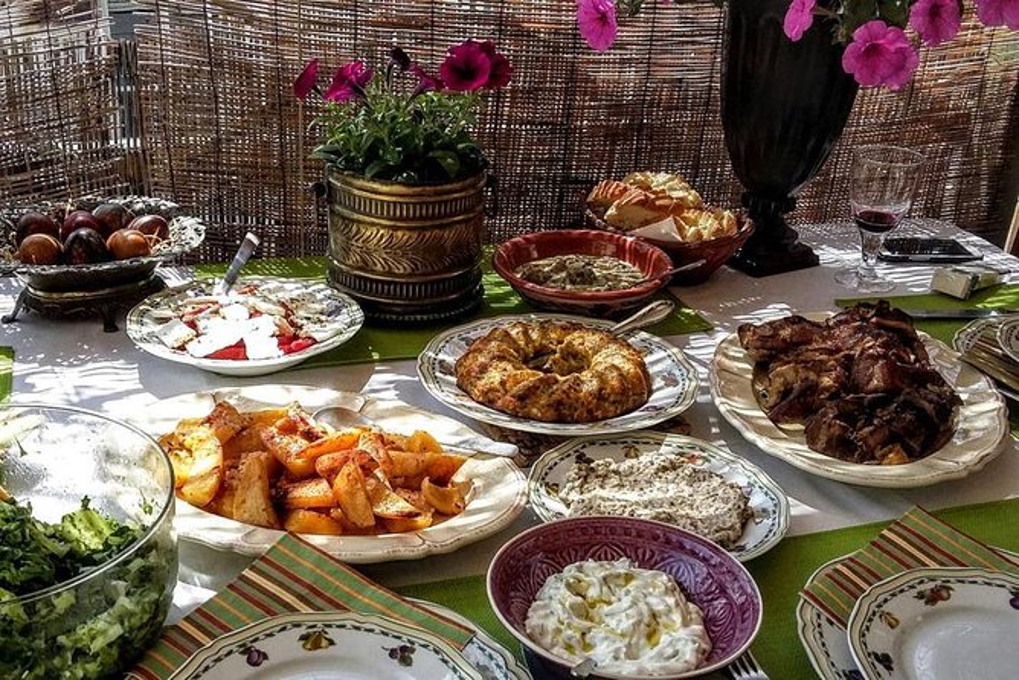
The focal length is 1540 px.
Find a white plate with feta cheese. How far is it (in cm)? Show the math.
Location: (243, 325)
Endpoints: (127, 328), (362, 319)
Size in the image = √((362 - 127)² + (328 - 319)²) = 235 px
Actual size ≈ 27.7 cm
Distance = focal length · actual size / size in the image = 1540 · 27.7 / 235 = 181.5 cm
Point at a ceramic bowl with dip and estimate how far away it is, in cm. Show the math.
Location: (583, 270)
Endpoints: (491, 263), (668, 276)
Size in the image = √((668 - 491)² + (276 - 263)²) = 177 px
Actual size ≈ 22.9 cm
Distance = focal length · actual size / size in the image = 1540 · 22.9 / 177 = 199.2 cm
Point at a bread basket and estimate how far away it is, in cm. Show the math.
Location: (690, 249)
Endpoints: (588, 226), (734, 253)
Size in the image = √((734 - 588)² + (253 - 226)²) = 148 px
Actual size ≈ 19.8 cm
Distance = focal length · actual size / size in the image = 1540 · 19.8 / 148 = 206.0 cm
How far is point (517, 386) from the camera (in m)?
1.672
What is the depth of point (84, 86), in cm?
215.6
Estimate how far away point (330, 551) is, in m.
1.427
